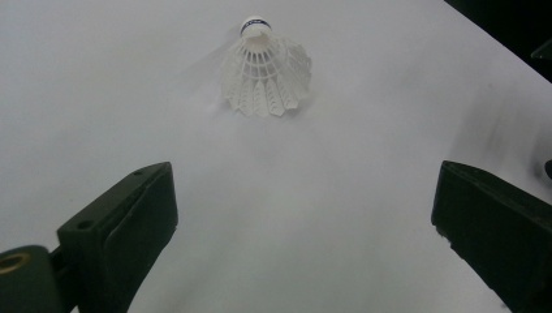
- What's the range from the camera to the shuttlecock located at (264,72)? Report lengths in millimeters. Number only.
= 227
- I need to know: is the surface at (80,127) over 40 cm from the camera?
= no
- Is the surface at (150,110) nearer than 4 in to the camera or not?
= no
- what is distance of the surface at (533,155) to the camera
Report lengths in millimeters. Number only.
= 274
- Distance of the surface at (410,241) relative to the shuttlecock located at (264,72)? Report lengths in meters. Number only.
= 0.168
